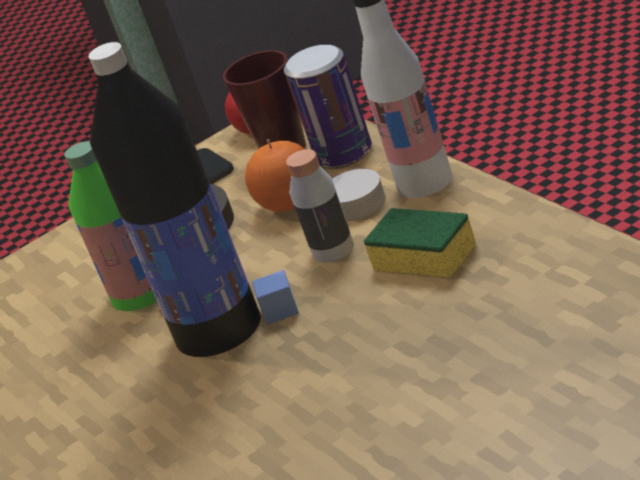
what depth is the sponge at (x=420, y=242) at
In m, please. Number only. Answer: 1.55
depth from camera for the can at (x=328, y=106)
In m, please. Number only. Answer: 1.75
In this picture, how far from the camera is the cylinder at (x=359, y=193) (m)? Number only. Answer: 1.69
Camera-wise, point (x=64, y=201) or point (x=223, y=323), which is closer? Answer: point (x=223, y=323)
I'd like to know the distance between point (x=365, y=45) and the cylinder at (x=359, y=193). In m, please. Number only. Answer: 0.16
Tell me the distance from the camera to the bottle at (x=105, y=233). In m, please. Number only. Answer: 1.62
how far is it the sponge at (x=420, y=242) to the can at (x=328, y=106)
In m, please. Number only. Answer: 0.26
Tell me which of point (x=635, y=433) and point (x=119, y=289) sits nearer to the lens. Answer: point (x=635, y=433)
